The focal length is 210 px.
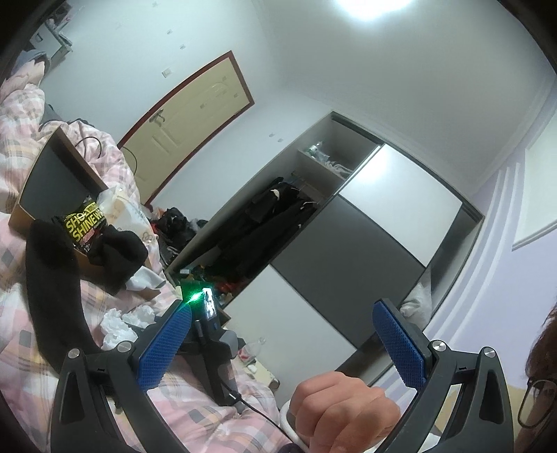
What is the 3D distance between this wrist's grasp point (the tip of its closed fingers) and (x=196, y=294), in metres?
0.168

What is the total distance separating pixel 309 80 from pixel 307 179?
4.990ft

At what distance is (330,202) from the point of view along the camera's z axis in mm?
1276

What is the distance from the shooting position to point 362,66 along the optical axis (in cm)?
147.6

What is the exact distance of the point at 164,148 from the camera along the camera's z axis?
2008mm

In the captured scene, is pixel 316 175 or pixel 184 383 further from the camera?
pixel 316 175

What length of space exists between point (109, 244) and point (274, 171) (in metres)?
1.378

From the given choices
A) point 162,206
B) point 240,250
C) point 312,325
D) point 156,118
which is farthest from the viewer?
point 162,206

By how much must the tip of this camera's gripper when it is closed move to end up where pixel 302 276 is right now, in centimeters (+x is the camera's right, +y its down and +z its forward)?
(12.2, 17.6, 105.4)

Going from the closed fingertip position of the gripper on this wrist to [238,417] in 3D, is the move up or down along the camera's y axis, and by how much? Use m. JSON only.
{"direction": "down", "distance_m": 0.211}

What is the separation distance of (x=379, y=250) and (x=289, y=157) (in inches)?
35.68

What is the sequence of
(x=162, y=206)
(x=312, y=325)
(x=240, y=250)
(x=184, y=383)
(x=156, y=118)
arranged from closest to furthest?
1. (x=184, y=383)
2. (x=312, y=325)
3. (x=240, y=250)
4. (x=156, y=118)
5. (x=162, y=206)

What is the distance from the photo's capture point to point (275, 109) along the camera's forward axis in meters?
2.318

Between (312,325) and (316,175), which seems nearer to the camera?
(312,325)

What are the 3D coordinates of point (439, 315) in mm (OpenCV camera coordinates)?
(905, 437, 922)

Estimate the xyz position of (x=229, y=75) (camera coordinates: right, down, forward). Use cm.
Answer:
(-56.5, -181.3, 185.4)

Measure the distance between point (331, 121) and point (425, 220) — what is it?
1028 mm

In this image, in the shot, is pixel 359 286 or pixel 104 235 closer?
pixel 104 235

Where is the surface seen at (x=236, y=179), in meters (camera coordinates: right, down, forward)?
(-0.445, -0.601, 2.112)

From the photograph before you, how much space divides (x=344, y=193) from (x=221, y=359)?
1.214 metres

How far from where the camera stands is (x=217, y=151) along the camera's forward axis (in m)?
2.312

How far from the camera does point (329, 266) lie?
3.808 feet

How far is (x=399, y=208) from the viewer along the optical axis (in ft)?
3.753

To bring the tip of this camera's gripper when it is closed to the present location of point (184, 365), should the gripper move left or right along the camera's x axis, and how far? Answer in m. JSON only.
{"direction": "left", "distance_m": 0.132}

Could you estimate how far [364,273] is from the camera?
1.099 metres

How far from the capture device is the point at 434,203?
1086 mm

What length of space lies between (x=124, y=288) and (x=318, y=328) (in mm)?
1014
